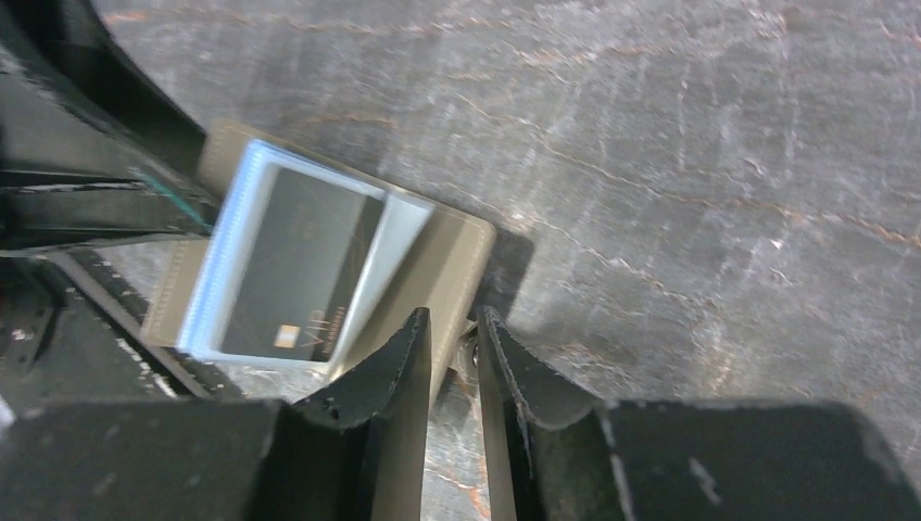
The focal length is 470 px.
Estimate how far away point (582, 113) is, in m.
0.198
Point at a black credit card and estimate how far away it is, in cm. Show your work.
Location: (317, 227)
Edges: (273, 356), (332, 184)
Span in pixels = √((332 - 273)² + (356 - 184)²) = 182 px
True span ≈ 8.2 cm
Depth = focal length · true span / span in pixels = 470 · 8.2 / 182 = 21.2 cm
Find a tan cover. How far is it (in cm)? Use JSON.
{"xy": [436, 279], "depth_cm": 21.1}
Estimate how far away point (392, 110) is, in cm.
23.8
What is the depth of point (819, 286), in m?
0.160
